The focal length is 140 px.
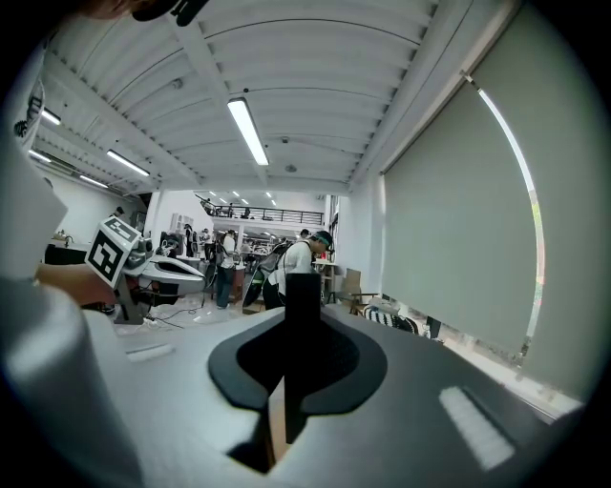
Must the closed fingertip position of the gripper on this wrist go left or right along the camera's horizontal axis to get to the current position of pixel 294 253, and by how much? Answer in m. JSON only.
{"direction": "left", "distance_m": 0.097}

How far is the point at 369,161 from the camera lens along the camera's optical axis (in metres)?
2.03

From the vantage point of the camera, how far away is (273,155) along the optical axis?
2382 mm

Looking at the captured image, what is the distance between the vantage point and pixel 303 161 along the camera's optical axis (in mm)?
2526

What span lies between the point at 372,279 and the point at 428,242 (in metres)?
1.00

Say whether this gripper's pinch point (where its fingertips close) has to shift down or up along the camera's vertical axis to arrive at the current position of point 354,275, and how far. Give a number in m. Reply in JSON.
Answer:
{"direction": "down", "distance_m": 0.615}

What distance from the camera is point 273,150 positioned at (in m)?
2.22

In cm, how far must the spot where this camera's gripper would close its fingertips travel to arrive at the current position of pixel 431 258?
147.2

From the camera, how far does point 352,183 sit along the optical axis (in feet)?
9.29

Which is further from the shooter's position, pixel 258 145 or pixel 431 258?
pixel 258 145

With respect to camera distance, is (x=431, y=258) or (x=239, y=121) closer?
(x=431, y=258)

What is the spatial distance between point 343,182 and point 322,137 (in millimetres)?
1438

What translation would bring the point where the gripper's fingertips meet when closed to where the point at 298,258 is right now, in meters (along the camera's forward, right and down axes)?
(1.235, -0.059, 0.133)

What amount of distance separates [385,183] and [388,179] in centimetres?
9.4

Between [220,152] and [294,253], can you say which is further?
[220,152]

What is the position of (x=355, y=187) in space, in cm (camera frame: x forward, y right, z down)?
(286.3, 105.8, -109.2)

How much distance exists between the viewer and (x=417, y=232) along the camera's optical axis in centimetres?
125.9

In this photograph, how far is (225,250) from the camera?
7.835 ft

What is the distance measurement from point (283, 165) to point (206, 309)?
3.11 m

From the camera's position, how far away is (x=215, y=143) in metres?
2.00

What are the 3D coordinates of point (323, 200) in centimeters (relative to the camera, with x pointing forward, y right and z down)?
(496.6, 62.3, -135.1)

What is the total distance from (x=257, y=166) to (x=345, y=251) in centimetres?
261.9

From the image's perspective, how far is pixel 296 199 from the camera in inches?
196.11

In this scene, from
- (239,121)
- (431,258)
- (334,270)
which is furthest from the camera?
(334,270)

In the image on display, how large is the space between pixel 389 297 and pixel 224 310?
8.954 ft

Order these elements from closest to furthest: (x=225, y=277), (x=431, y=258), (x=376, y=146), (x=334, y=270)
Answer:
(x=431, y=258) → (x=376, y=146) → (x=225, y=277) → (x=334, y=270)

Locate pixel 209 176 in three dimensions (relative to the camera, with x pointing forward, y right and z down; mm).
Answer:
(3172, -2478, -1611)
